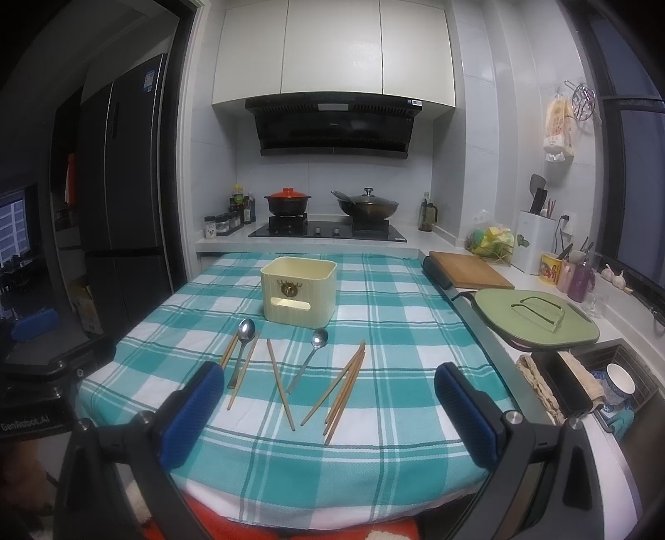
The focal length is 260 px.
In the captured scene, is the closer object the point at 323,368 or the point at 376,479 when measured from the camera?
the point at 376,479

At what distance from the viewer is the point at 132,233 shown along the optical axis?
1026mm

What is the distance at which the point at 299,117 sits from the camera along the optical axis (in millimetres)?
1160

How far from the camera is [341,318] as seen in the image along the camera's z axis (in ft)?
2.056

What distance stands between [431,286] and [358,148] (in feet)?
3.133

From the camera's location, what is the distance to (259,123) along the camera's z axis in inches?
46.24

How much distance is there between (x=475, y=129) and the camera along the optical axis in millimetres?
868

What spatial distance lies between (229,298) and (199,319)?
131 millimetres

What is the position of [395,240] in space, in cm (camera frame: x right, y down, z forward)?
(31.3, -21.6, 113.7)

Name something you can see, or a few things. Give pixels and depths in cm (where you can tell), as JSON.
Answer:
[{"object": "sink", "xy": [639, 414]}, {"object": "range hood", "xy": [333, 127], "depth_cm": 120.5}]

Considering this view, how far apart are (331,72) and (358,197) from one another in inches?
26.93

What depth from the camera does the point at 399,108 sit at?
1.001 metres

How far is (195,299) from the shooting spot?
2.253ft

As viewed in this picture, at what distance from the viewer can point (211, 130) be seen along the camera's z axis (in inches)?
41.40

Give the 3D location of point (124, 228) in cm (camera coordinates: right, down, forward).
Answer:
(-109.1, -31.7, 101.8)

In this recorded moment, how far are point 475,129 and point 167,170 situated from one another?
1404 mm

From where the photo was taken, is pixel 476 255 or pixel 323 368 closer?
pixel 323 368
